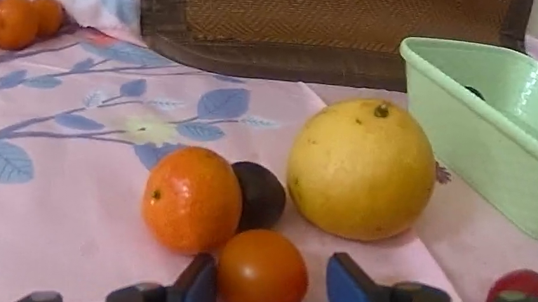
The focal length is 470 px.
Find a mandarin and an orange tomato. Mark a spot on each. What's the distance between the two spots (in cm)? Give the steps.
Mandarin: pixel (191, 197), depth ~ 15.9 cm
Orange tomato: pixel (262, 275), depth ~ 14.8 cm
Offset across the image ~ 3.4 cm
Depth offset = 15.9 - 14.8 = 1.1 cm
Distance = sqrt(offset across the image**2 + depth offset**2) = sqrt(3.4**2 + 1.1**2) = 3.6 cm
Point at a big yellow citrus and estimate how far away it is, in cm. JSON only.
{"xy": [361, 169], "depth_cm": 17.9}
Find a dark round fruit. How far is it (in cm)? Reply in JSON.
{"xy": [262, 204], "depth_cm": 18.4}
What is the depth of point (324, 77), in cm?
34.9
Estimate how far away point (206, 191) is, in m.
0.16
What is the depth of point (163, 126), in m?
0.25
